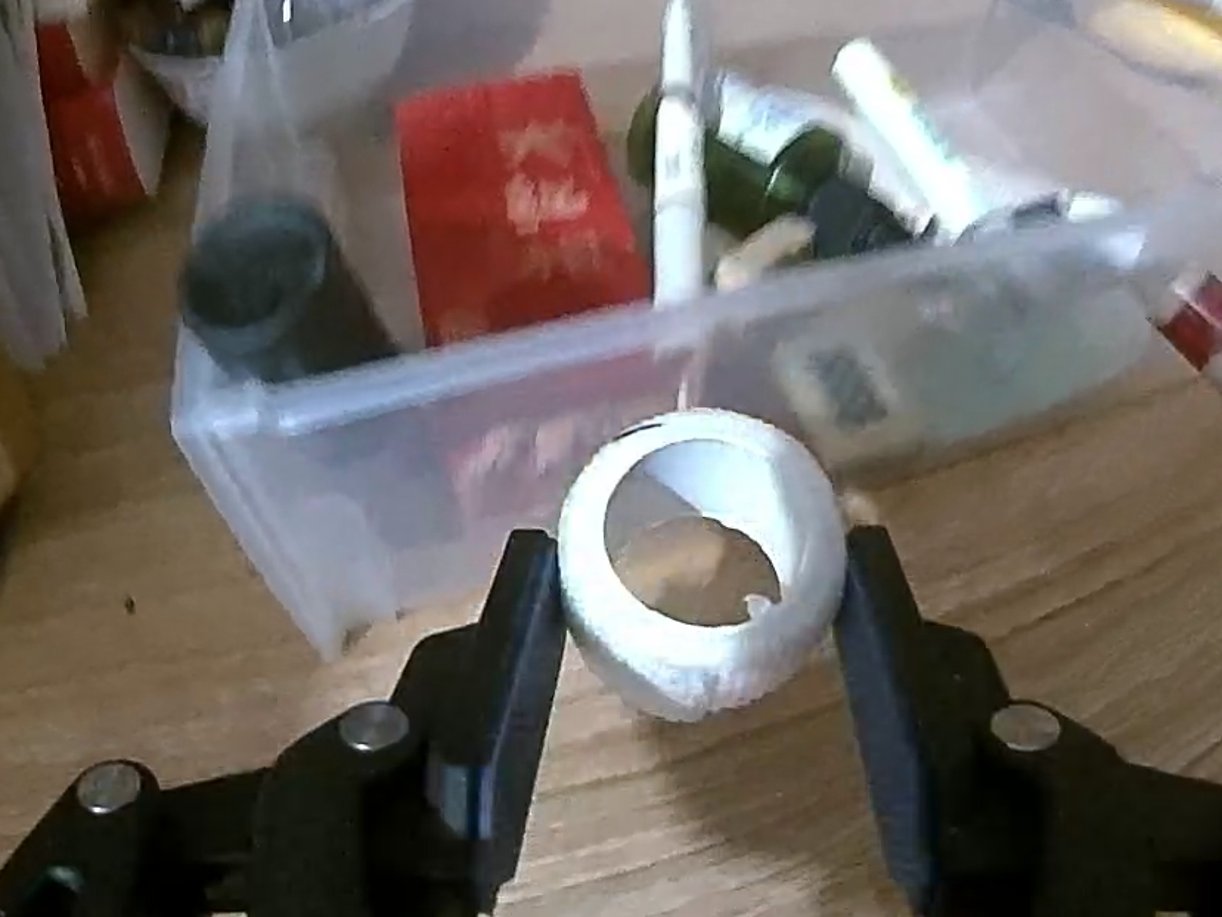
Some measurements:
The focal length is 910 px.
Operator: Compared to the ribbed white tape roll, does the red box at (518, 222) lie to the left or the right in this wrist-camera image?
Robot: left
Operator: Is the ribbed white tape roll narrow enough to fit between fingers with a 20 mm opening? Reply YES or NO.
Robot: NO
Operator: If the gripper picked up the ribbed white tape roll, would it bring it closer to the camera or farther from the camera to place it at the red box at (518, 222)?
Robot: farther
